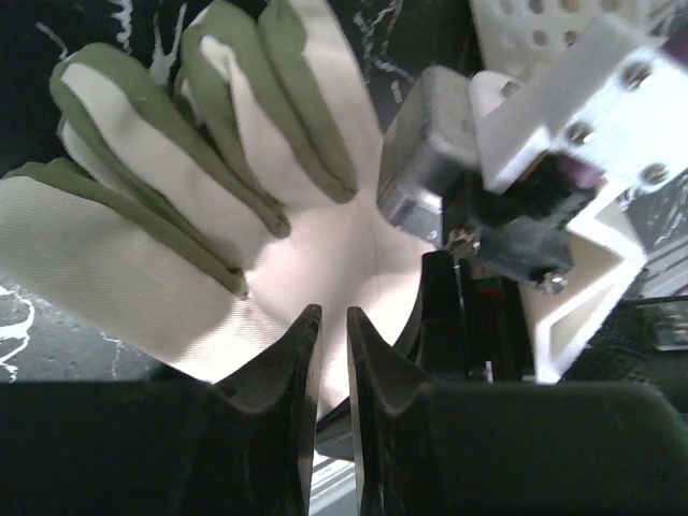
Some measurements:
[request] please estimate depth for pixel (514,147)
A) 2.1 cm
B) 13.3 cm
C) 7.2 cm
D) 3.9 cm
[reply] C)
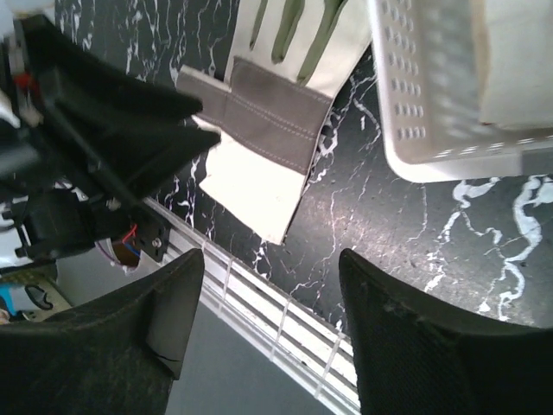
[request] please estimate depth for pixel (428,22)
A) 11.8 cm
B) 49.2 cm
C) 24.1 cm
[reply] C)
